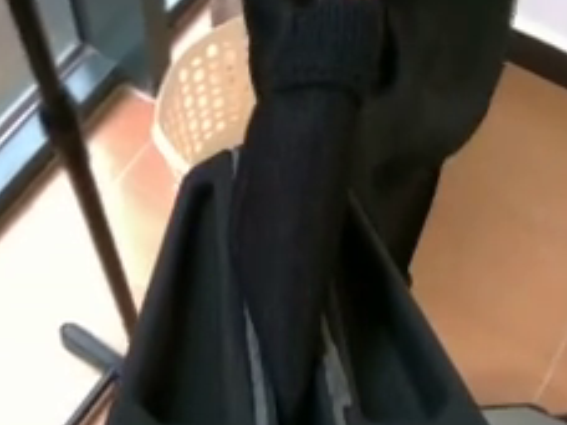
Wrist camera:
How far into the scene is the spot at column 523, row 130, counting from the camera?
roughly 165cm

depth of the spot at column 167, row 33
roughly 154cm

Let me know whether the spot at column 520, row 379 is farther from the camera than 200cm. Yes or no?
no

